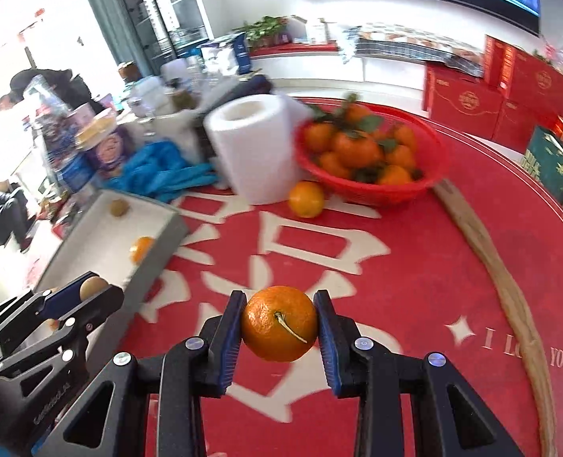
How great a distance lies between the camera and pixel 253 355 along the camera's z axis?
180mm

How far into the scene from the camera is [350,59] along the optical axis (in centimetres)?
120.9

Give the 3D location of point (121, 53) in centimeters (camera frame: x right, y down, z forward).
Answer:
(-147.2, -163.9, 145.4)

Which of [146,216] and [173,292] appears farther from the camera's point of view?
[146,216]

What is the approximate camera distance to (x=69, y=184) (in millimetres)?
289

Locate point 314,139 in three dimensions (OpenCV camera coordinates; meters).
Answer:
(0.037, -0.097, 0.254)

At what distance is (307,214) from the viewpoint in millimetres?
246

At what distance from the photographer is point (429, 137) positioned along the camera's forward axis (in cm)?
24.3

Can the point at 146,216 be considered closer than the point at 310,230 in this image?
No

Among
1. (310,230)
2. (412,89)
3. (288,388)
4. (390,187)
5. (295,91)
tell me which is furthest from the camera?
(295,91)

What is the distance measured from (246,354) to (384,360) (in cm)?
14.6

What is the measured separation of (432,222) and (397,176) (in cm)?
6.5

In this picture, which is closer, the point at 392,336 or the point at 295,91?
the point at 392,336

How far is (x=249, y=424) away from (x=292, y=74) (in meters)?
1.86

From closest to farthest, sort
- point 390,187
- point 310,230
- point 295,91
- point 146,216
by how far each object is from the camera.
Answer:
point 390,187, point 310,230, point 146,216, point 295,91

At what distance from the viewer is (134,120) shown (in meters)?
0.30

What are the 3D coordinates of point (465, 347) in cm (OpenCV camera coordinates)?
(15.5, 9.9, 14.3)

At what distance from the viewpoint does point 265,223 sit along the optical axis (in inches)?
10.35

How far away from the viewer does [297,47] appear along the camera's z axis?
1.39 metres

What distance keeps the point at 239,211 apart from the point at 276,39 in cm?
186.0

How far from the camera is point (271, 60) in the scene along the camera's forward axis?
1477 mm

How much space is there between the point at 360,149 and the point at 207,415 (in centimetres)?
28.1

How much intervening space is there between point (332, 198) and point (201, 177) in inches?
6.82
